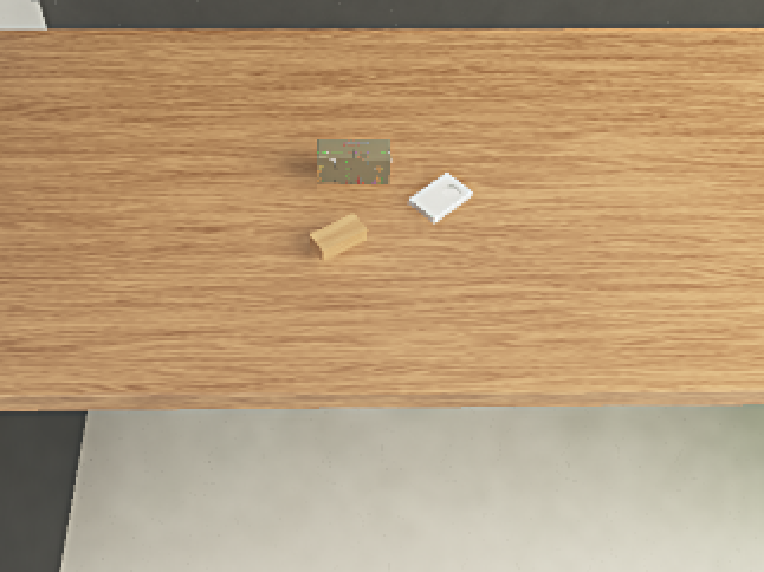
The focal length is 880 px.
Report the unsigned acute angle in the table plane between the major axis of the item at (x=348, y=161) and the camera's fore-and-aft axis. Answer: 83 degrees
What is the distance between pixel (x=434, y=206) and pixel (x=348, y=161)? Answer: 10.6 cm
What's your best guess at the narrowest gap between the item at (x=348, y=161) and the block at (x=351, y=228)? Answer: 6.0 cm
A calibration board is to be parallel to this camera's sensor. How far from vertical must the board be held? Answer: 54 degrees
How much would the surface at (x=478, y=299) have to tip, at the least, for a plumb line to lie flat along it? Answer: 90 degrees
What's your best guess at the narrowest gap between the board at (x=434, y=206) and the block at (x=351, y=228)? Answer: 6.9 cm
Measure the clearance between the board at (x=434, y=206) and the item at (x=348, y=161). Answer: 3.5 cm
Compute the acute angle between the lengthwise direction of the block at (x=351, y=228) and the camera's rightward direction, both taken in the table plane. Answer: 35 degrees
